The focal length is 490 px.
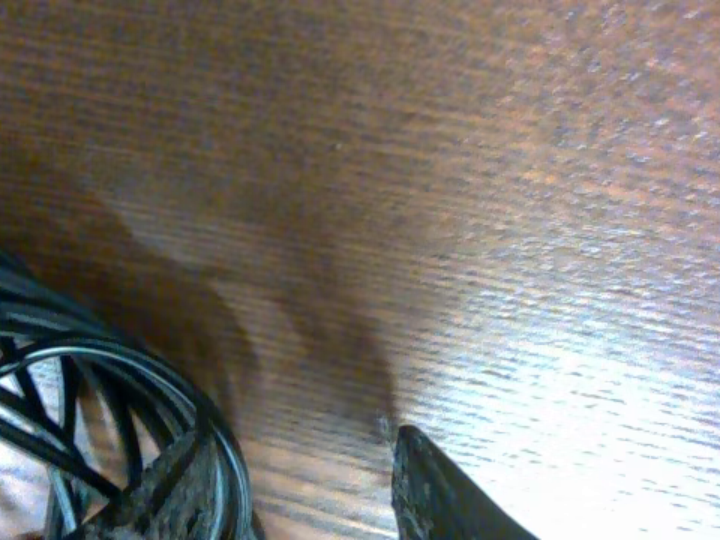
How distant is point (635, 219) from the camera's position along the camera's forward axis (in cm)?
9.5

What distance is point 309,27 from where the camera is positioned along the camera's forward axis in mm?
89

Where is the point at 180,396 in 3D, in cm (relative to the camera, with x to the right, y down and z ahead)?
(-3.6, 2.5, 9.3)

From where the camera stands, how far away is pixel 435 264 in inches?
3.84

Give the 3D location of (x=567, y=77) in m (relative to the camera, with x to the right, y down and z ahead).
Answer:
(0.037, -0.034, 0.090)

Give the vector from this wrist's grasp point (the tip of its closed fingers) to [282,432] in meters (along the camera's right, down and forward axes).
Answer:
(-0.007, 0.001, 0.011)

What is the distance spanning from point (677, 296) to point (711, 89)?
0.037 meters

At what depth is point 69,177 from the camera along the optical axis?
0.094 m

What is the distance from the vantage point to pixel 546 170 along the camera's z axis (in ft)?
0.307

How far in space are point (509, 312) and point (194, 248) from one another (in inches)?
2.54

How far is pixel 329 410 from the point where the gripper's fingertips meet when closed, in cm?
1.1

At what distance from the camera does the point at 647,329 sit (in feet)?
0.326

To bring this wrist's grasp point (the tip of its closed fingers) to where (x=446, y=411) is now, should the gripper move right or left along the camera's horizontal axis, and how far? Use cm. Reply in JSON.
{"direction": "right", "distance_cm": 2.8}

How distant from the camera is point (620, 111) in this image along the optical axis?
9.1 cm

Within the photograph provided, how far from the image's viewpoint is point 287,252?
0.097 m

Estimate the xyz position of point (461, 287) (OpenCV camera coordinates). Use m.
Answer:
(0.020, 0.003, 0.098)

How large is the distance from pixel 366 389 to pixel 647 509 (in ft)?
0.208

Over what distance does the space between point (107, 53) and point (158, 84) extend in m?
0.012

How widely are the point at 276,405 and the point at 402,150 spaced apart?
0.194 ft

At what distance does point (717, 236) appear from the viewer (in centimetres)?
9.6

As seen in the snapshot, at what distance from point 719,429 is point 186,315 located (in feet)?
0.359
